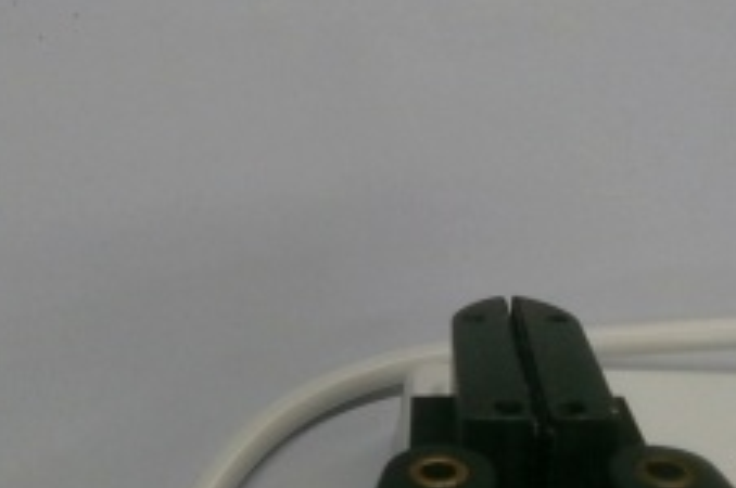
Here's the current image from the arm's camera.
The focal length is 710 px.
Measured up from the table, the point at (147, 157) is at 0cm.
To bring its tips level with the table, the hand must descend 4cm.
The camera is 13cm above the table.
